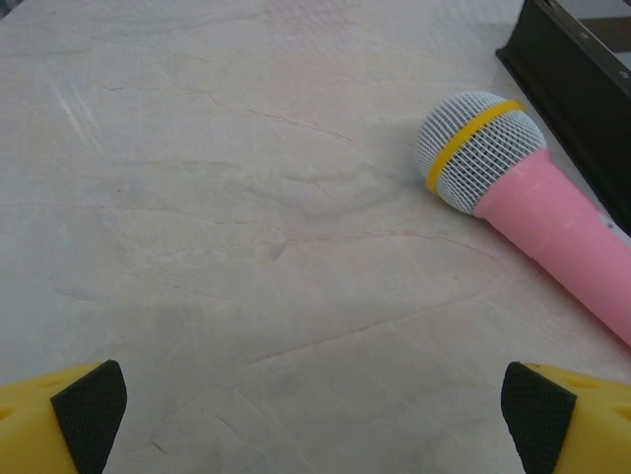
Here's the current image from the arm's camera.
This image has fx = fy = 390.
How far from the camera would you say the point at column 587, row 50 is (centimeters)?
20.4 cm.
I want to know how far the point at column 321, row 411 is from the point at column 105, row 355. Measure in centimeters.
8.7 cm.
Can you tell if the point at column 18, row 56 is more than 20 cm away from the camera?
Yes.
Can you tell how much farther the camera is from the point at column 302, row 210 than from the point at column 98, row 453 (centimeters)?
10.9 cm.
